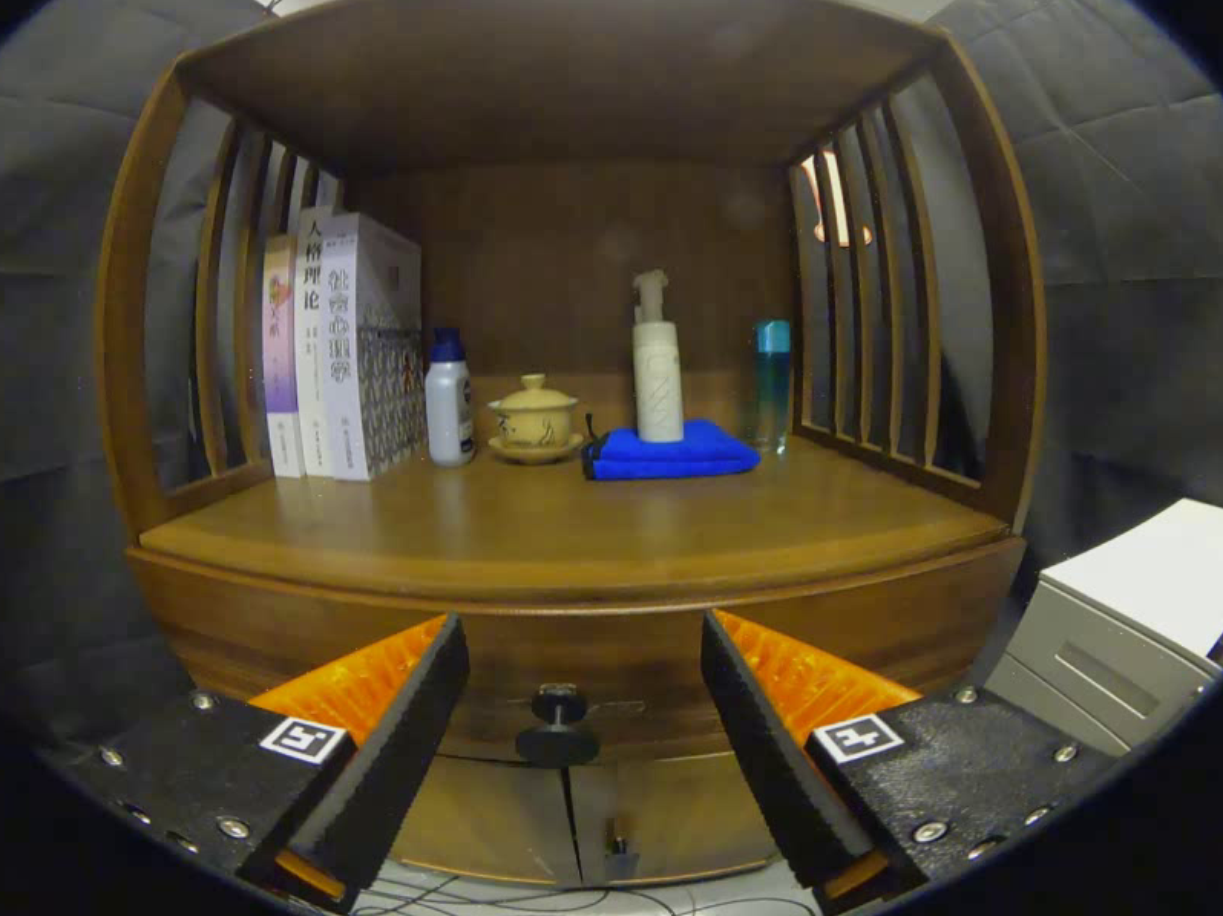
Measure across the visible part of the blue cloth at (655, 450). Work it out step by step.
Actual span ≈ 12.8 cm
Edges: (592, 454), (745, 445)
Apparent span = √((745 - 592)² + (454 - 445)²) = 153 px
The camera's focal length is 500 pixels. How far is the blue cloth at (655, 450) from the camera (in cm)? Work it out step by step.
Distance = focal length · actual span / apparent span = 500 · 12.8 / 153 = 41.8 cm
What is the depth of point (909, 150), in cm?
27.8
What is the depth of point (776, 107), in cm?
35.3
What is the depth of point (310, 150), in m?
0.40
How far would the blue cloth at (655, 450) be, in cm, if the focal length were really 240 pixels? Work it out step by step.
Distance = focal length · actual span / apparent span = 240 · 12.8 / 153 = 20.1 cm
